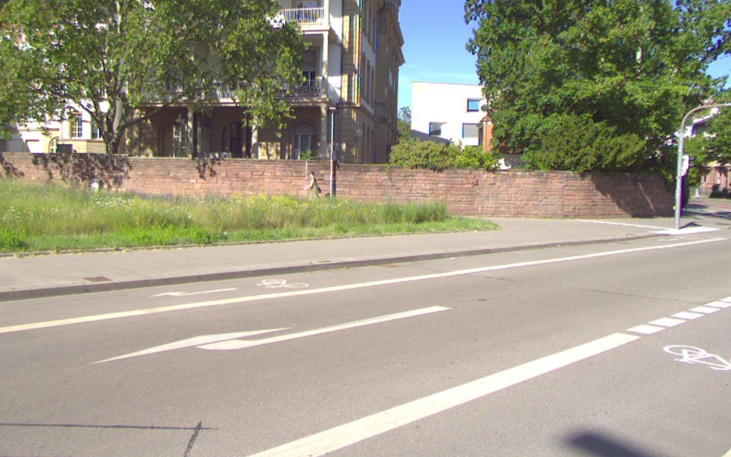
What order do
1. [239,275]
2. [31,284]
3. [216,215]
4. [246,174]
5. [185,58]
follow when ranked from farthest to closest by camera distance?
1. [185,58]
2. [246,174]
3. [216,215]
4. [239,275]
5. [31,284]

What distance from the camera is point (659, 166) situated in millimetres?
39574

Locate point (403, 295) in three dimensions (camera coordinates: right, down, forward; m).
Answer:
(0.52, 0.92, 9.57)

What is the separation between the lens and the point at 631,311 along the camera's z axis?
8.86m

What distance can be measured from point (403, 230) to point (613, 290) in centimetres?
898

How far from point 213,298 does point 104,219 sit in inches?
257

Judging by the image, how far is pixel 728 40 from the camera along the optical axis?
33.2 meters

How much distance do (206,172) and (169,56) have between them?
563 centimetres

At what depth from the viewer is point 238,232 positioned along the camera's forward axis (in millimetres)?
15378

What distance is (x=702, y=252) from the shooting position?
18080 millimetres

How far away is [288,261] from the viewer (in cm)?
1220

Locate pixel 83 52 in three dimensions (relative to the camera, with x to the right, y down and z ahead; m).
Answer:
(-15.05, -9.05, 32.27)

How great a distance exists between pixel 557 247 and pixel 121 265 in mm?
12367

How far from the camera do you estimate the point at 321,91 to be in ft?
139

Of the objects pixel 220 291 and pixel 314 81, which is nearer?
pixel 220 291

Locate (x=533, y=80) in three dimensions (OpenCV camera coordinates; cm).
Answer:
(898, -779, 3648)

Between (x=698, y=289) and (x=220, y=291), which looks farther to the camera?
(x=698, y=289)

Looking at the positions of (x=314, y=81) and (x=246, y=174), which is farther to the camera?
(x=314, y=81)

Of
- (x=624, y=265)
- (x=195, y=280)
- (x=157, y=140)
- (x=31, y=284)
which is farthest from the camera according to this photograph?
(x=157, y=140)

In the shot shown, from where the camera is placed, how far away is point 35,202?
15.0m

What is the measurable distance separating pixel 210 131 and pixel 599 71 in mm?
23916

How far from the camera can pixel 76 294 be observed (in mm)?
8555

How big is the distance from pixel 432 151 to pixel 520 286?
66.7 feet
